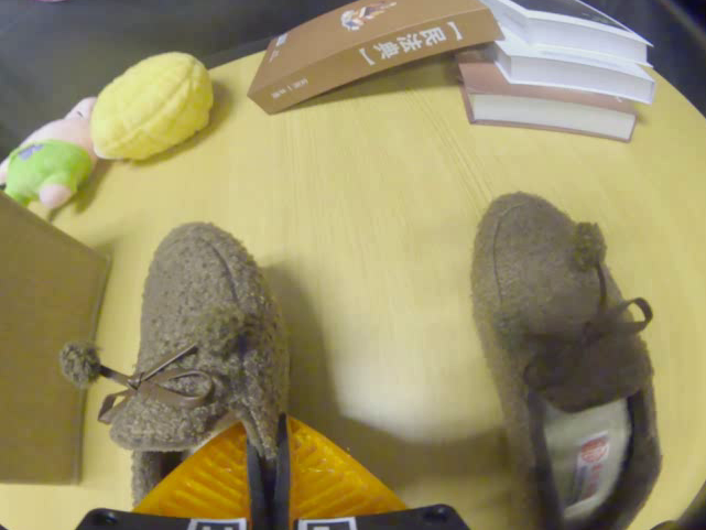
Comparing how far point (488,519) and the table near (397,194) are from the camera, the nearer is point (488,519).
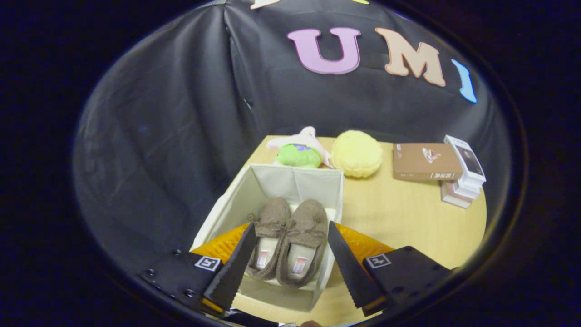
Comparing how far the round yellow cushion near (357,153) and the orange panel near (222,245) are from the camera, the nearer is the orange panel.
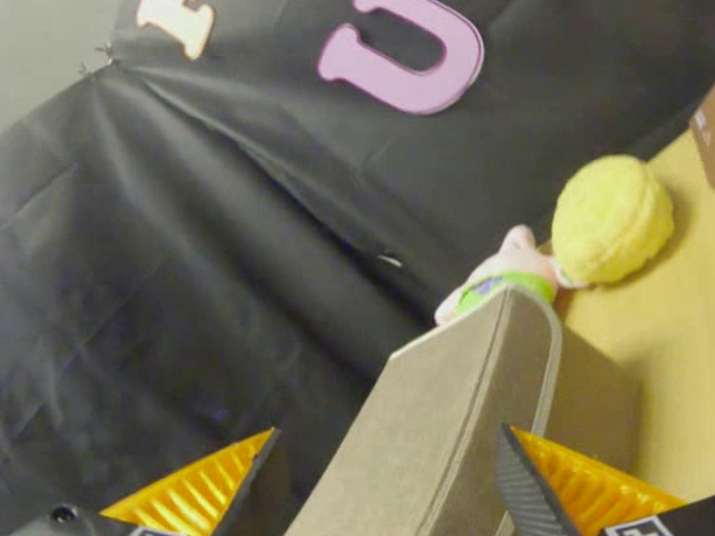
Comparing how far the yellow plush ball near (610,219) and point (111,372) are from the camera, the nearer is the yellow plush ball near (610,219).
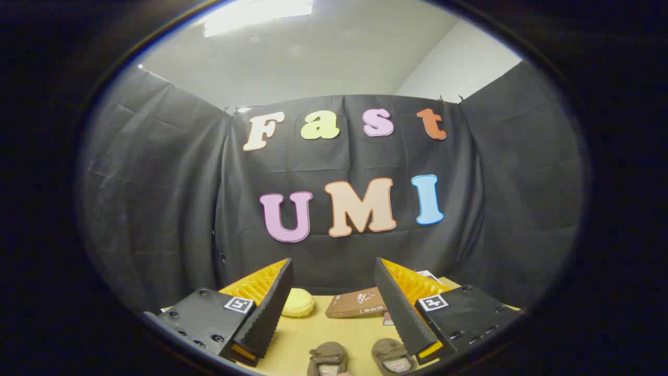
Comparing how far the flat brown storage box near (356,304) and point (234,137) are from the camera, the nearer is the flat brown storage box near (356,304).
